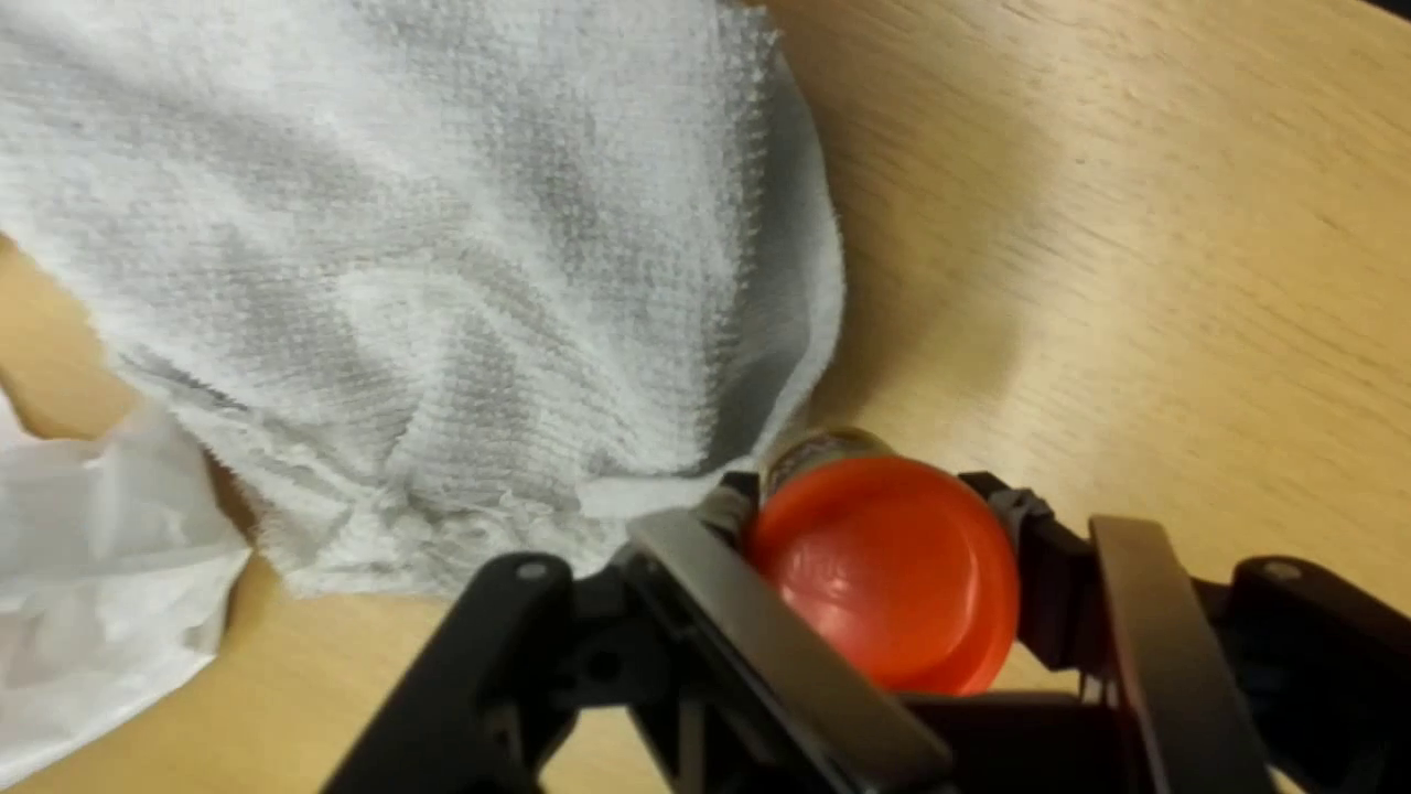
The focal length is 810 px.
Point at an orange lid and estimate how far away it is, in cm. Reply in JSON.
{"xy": [879, 547], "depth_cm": 13.3}
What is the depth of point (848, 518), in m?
0.14
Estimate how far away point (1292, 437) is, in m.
0.22
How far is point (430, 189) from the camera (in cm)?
23.7
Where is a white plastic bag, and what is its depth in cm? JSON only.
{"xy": [125, 549], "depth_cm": 26.5}
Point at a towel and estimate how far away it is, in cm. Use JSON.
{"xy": [433, 227], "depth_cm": 24.1}
